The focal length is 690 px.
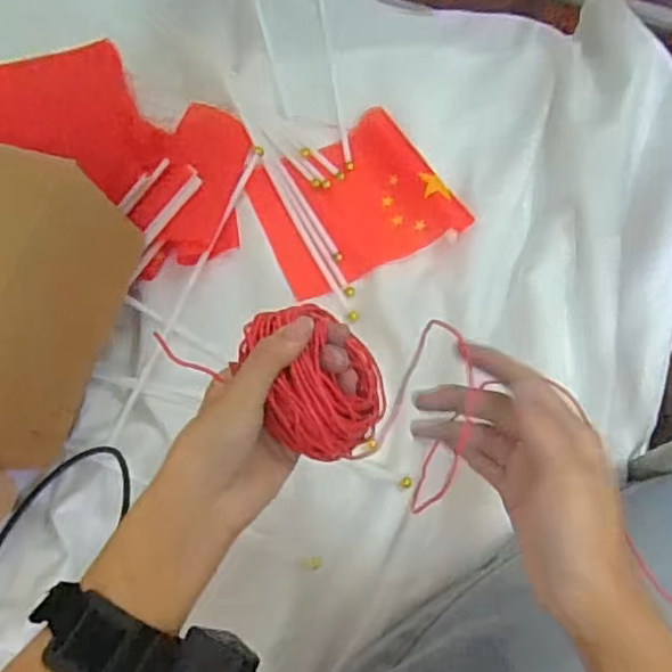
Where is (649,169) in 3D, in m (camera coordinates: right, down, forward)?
(0.260, -0.138, 0.571)

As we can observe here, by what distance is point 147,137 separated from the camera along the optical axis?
616 mm

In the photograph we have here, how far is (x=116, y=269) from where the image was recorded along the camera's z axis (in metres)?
0.56

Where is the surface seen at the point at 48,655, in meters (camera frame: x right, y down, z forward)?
(-0.129, 0.144, 0.311)

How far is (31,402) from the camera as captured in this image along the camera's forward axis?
512mm

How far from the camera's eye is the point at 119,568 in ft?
1.08

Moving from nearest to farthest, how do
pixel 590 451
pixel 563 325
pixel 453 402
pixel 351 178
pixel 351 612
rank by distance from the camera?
pixel 590 451 → pixel 453 402 → pixel 351 612 → pixel 563 325 → pixel 351 178

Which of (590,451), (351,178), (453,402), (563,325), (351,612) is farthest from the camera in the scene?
(351,178)

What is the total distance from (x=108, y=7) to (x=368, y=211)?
1.254 feet

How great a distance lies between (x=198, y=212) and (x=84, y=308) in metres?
0.12

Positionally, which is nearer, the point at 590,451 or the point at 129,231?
the point at 590,451

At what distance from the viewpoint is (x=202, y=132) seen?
61.7 cm

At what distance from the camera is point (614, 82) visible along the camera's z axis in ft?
1.97

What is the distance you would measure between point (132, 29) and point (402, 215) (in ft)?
1.19

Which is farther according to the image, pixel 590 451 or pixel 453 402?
pixel 453 402

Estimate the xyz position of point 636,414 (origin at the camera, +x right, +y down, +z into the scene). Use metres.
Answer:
(0.236, 0.061, 0.542)

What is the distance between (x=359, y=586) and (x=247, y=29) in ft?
1.76

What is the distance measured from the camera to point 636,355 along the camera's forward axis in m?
0.54

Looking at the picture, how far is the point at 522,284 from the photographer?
22.08 inches

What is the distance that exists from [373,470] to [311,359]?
18.5 centimetres

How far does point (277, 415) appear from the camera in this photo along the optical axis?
362 millimetres

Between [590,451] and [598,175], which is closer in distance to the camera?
[590,451]

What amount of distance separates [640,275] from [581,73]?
20.3cm
